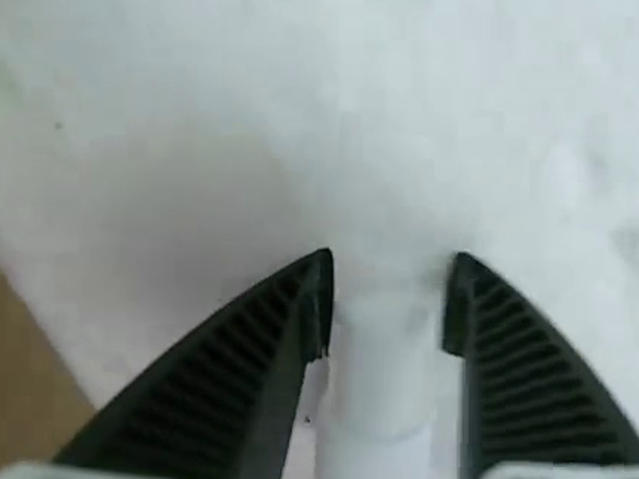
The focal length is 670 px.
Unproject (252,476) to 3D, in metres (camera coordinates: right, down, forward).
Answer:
(-0.009, 0.033, 0.097)

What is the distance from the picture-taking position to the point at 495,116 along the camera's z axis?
12.7cm

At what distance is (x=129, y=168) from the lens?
0.472 feet

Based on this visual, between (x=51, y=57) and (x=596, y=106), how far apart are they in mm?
106

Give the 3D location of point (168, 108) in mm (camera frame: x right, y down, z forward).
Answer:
(-30, -26, 137)

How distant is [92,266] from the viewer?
6.13 inches

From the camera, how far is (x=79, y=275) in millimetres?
157

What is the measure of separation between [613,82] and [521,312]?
4.7 cm

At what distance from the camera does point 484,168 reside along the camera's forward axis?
13.2cm

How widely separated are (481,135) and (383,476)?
81 millimetres

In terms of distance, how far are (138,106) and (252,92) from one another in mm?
24

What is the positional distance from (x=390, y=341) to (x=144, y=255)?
0.06 meters

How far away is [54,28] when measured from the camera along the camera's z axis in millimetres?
133

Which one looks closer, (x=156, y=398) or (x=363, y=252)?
(x=156, y=398)

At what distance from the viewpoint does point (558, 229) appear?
135 millimetres

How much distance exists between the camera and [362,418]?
5.87 inches

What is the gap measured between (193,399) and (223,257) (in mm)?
54

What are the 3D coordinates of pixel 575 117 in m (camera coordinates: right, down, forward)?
(0.049, -0.023, 0.124)

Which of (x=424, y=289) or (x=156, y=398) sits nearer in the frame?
(x=156, y=398)

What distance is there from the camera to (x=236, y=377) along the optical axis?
10.5 centimetres
